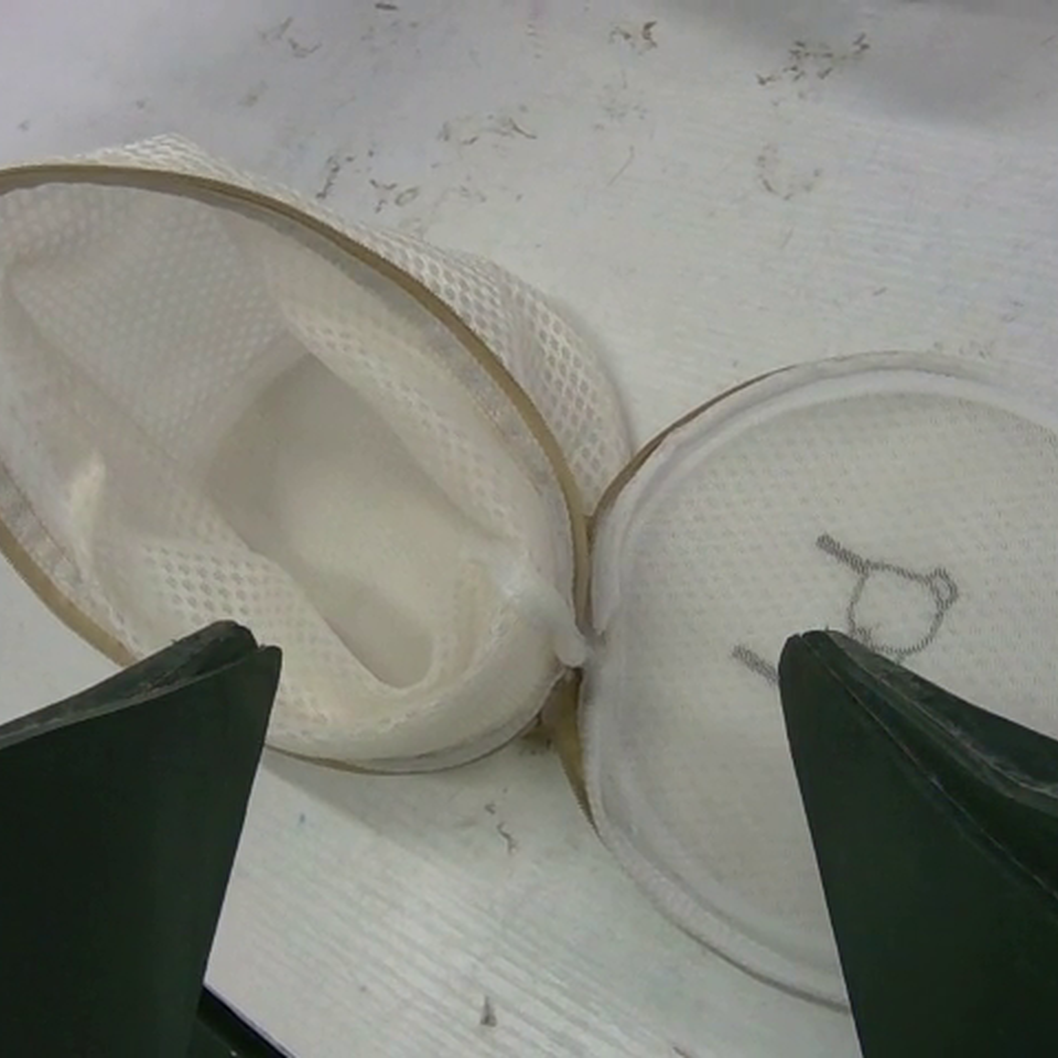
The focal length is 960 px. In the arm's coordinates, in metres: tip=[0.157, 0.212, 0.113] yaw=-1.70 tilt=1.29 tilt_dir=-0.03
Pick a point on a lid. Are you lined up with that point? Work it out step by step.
Lid: pixel (869, 501)
Going straight down, the gripper lands at: (665, 759)
Gap right in the image ~ 0.060 m
Gap up in the image ~ 0.067 m
Image right, in the arm's axes = (cos(yaw), sin(yaw)) = (cos(-1.70), sin(-1.70)) = (-0.129, -0.992)
Image up, in the arm's axes = (-sin(yaw), cos(yaw)) = (0.992, -0.129)
Move = gap right * image right + gap up * image up = 0.060 * (-0.129, -0.992) + 0.067 * (0.992, -0.129) = (0.059, -0.068) m
Goal = tip + move = (0.157, 0.212) + (0.059, -0.068) = (0.216, 0.144) m
Distance to move = sqrt(0.059**2 + (-0.068)**2) = 0.090 m
Lined up (within 0.02 m)? 0.090 >= 0.02, so no
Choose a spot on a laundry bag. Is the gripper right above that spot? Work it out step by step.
Laundry bag: pixel (272, 419)
Going straight down, the gripper lands at: (665, 759)
Gap right in the image ~ -0.134 m
Gap up in the image ~ 0.127 m
Image right, in the arm's axes = (cos(yaw), sin(yaw)) = (cos(-1.70), sin(-1.70)) = (-0.129, -0.992)
Image up, in the arm's axes = (-sin(yaw), cos(yaw)) = (0.992, -0.129)
Move = gap right * image right + gap up * image up = -0.134 * (-0.129, -0.992) + 0.127 * (0.992, -0.129) = (0.143, 0.117) m
Goal = tip + move = (0.157, 0.212) + (0.143, 0.117) = (0.300, 0.329) m
Distance to move = sqrt(0.143**2 + 0.117**2) = 0.185 m
Lined up (within 0.02 m)? 0.185 >= 0.02, so no
